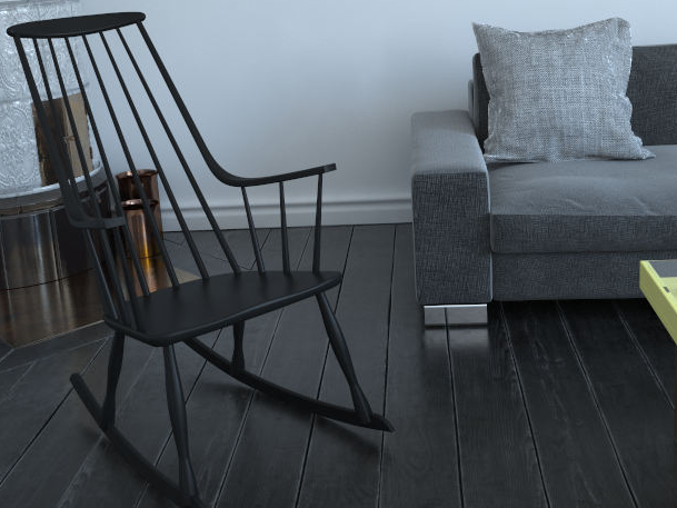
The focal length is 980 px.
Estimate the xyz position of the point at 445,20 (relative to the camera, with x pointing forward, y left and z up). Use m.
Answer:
(3.80, -0.42, 0.92)

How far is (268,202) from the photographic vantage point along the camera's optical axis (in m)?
4.07

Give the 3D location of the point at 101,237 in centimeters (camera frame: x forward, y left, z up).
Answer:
(209, 51, 4)

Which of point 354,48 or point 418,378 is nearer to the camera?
point 418,378

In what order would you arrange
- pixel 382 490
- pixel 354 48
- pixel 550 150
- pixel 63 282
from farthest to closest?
pixel 354 48, pixel 63 282, pixel 550 150, pixel 382 490

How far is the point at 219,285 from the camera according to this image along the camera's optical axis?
2.42 m

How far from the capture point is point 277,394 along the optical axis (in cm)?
257

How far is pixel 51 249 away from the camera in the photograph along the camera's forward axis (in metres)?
3.57

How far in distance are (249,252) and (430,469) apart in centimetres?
174

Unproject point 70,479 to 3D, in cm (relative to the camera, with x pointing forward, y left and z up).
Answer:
(226, 61, -51)

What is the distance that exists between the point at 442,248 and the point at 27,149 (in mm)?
1571

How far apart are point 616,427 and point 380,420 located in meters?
0.55

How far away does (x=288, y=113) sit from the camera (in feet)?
13.0

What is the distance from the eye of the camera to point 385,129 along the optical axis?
3.96 m

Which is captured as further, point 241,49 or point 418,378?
point 241,49

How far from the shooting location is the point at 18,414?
2.59m

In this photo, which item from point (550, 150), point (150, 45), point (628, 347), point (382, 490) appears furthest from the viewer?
point (550, 150)

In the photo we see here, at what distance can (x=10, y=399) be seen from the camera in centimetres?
267

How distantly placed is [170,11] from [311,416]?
2046 millimetres

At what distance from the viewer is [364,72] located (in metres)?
3.89

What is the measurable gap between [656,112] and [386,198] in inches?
44.3

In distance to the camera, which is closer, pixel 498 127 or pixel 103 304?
pixel 103 304

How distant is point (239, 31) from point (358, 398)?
202 cm
